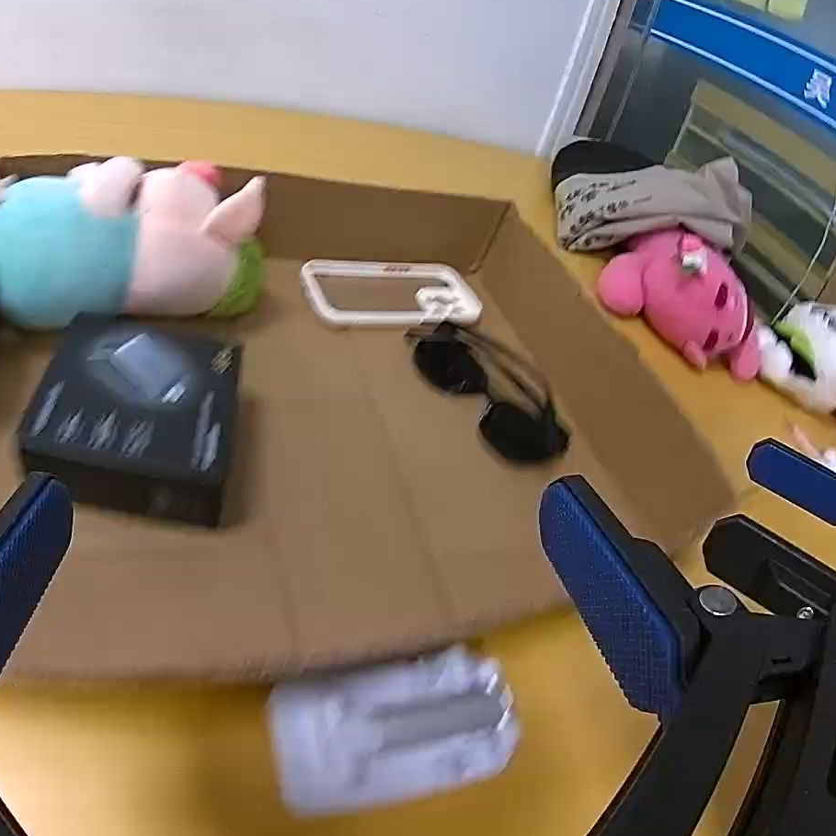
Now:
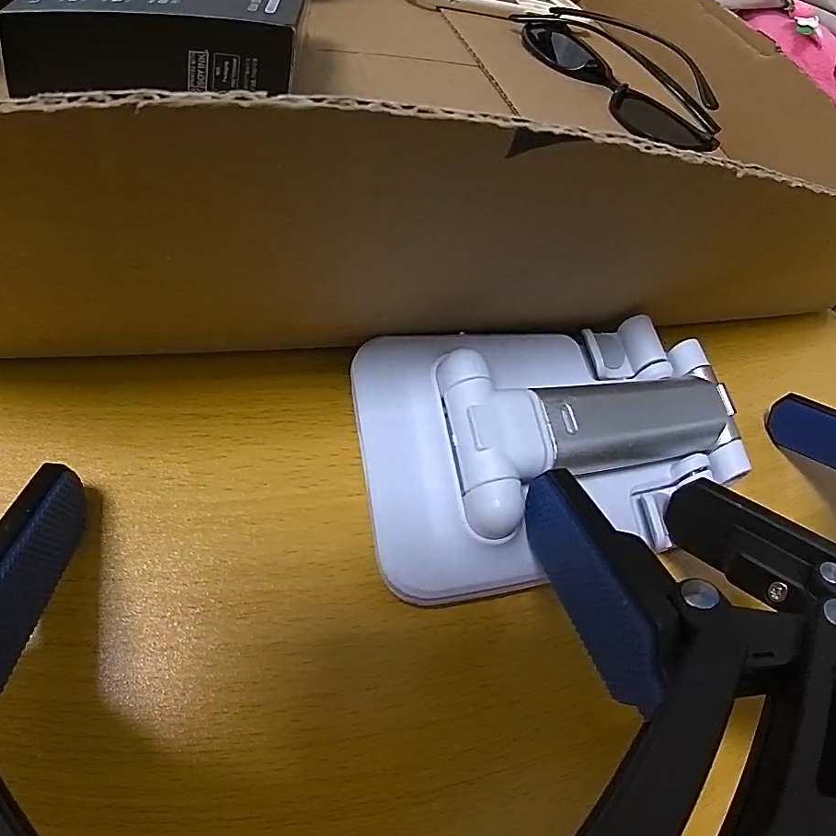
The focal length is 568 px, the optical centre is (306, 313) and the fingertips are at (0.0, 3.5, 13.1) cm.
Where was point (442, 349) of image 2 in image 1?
[321, 688]
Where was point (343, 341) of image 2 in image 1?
[261, 684]
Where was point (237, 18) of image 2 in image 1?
[185, 480]
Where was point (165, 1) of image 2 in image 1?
[133, 451]
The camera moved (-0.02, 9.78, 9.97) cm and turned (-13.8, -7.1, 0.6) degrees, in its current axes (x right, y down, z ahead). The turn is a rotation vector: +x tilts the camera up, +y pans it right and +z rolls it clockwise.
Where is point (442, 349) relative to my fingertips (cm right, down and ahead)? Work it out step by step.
Match in image 1: (321, 688)
Lens distortion: too large to triangulate
Depth ≈ 13.1 cm
Right of the camera = (x - centre x) × depth / focal length = (442 - 306) × 13.1 / 568 = 3.1 cm
Down from the camera = (y - centre y) × depth / focal length = (349 - 313) × 13.1 / 568 = 0.8 cm
Offset = (right, down, depth) - fingertips = (3.1, 0.8, 13.1) - (0.0, 3.5, 13.1) = (3.1, -2.7, 0.0) cm
Would closing now pinch that exact spot? no
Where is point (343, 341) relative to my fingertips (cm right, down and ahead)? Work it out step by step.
Match in image 1: (261, 684)
Lens distortion: too large to triangulate
Depth ≈ 13.7 cm
Right of the camera = (x - centre x) × depth / focal length = (343 - 306) × 13.7 / 568 = 0.9 cm
Down from the camera = (y - centre y) × depth / focal length = (341 - 313) × 13.7 / 568 = 0.7 cm
Offset = (right, down, depth) - fingertips = (0.9, 0.7, 13.7) - (0.0, 3.5, 13.1) = (0.9, -2.8, 0.6) cm
Would closing now pinch that exact spot? no
